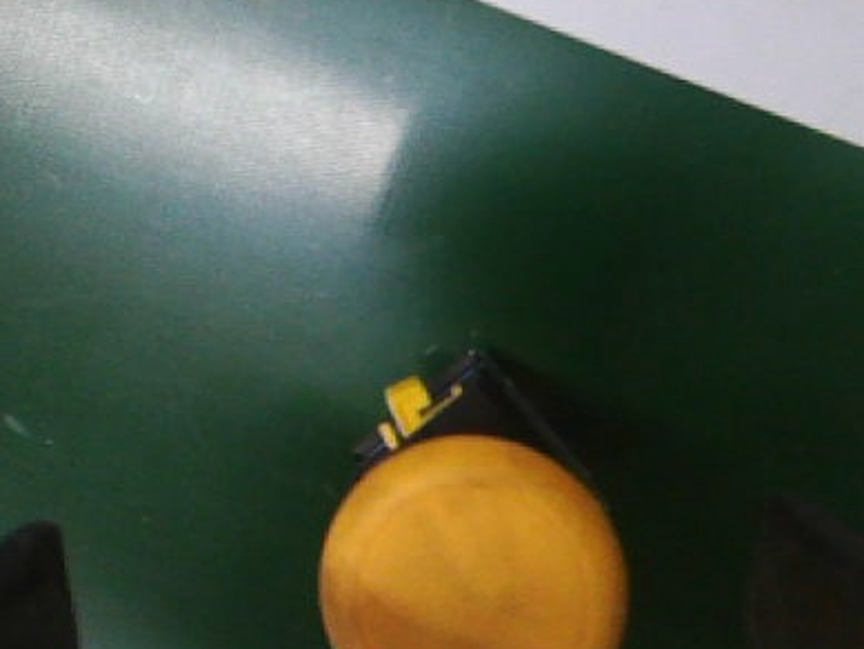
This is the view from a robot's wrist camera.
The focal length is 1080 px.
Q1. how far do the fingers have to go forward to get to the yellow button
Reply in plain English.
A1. 1.5 cm.

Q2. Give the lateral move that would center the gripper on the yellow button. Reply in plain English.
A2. 0.6 cm right or so.

